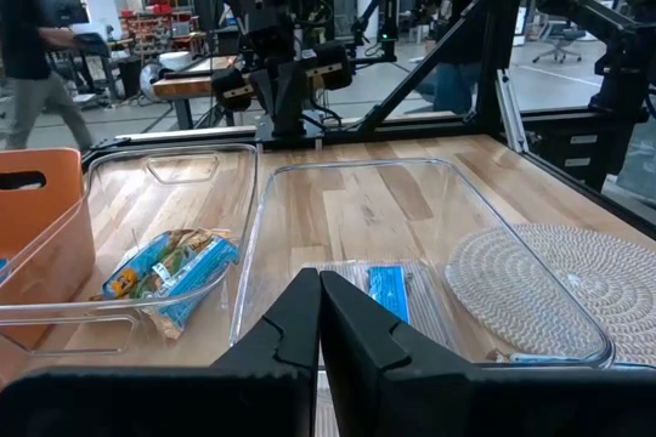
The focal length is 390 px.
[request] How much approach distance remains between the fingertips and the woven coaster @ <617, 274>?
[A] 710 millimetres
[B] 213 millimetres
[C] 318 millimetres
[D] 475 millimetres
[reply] [B]
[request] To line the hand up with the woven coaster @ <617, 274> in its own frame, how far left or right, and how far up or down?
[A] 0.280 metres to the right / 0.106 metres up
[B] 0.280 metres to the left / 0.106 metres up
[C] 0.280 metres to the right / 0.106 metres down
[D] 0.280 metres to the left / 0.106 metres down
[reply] [C]
